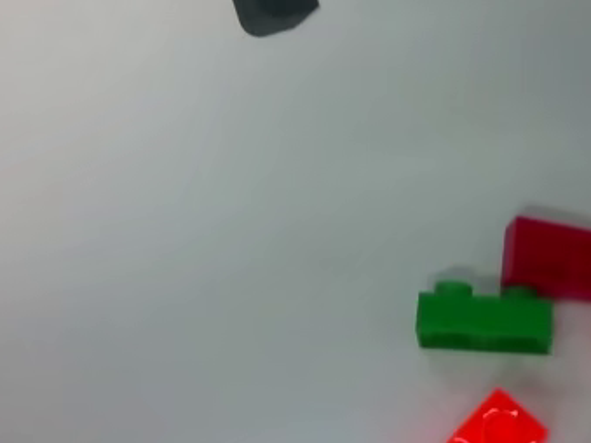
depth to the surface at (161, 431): 25.4 cm
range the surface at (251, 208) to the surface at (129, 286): 3.6 cm
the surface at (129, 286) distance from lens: 26.9 cm
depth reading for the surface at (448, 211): 26.1 cm
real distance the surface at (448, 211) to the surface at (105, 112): 9.5 cm
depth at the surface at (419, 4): 28.4 cm
